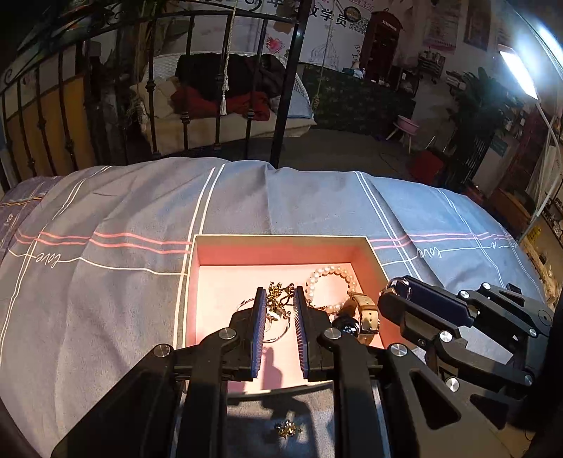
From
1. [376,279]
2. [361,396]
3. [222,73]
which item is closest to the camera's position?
[361,396]

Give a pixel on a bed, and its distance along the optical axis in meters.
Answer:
[106,211], 0.244 meters

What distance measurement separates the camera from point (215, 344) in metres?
0.072

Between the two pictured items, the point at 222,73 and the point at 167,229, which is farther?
the point at 222,73

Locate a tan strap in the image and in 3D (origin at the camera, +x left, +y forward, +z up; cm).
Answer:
[366, 314], at (-7.2, 16.5, -6.5)

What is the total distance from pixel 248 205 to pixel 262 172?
0.312ft

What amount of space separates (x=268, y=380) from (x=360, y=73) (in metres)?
2.894

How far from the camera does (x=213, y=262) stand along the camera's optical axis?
0.773 feet

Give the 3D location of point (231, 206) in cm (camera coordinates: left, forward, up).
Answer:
(7.3, 31.0, 4.5)

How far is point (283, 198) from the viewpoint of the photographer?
340mm

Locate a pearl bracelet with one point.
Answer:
(331, 270)

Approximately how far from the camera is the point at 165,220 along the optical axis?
10.24 inches

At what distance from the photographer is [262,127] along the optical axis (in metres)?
1.142

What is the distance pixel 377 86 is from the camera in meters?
1.971

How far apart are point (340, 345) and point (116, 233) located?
0.283m

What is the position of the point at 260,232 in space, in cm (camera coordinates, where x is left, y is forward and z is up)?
(2.8, 28.8, 0.7)

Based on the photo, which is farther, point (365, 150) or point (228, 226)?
point (365, 150)

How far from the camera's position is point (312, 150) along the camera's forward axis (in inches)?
67.81

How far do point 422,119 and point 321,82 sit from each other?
5.539ft

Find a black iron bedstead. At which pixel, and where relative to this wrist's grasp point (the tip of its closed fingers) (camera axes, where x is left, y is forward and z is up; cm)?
(286, 88), offset (-2.0, 49.3, 55.2)

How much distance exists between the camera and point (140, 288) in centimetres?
19.1
